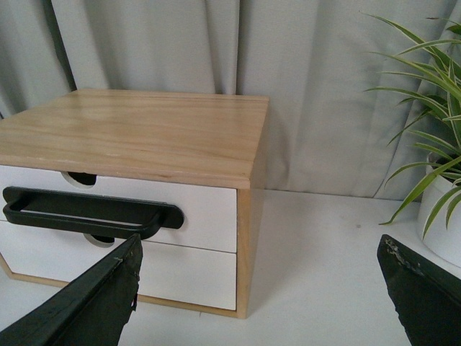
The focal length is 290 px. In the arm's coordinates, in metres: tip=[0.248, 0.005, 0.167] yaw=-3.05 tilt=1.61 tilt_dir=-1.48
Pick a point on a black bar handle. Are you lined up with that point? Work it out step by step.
Black bar handle: pixel (87, 210)
Where the gripper would land if lowered vertically: (250, 341)
Offset right in the image ≈ -0.157 m
Offset up in the image ≈ 0.162 m
Image right, in the arm's axes = (cos(yaw), sin(yaw)) = (cos(-3.05), sin(-3.05)) = (-0.996, -0.091)
Image up, in the arm's axes = (-sin(yaw), cos(yaw)) = (0.091, -0.996)
Move = offset right × image right + offset up × image up = -0.157 × (-0.996, -0.091) + 0.162 × (0.091, -0.996) = (0.171, -0.147) m
New position = tip + move = (0.248, 0.005) + (0.171, -0.147) = (0.419, -0.142) m
Distance to move = √(0.171² + (-0.147)²) = 0.225 m
Lined up (within 0.02 m)? 0.225 ≥ 0.02, so no
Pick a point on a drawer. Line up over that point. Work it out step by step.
Drawer: pixel (205, 209)
Where the gripper would land if lowered vertically: (250, 341)
Offset right in the image ≈ -0.034 m
Offset up in the image ≈ 0.151 m
Image right, in the arm's axes = (cos(yaw), sin(yaw)) = (cos(-3.05), sin(-3.05)) = (-0.996, -0.091)
Image up, in the arm's axes = (-sin(yaw), cos(yaw)) = (0.091, -0.996)
Move = offset right × image right + offset up × image up = -0.034 × (-0.996, -0.091) + 0.151 × (0.091, -0.996) = (0.048, -0.147) m
New position = tip + move = (0.248, 0.005) + (0.048, -0.147) = (0.296, -0.142) m
Distance to move = √(0.048² + (-0.147)²) = 0.155 m
Lined up before moving (within 0.02 m)? 0.155 ≥ 0.02, so no
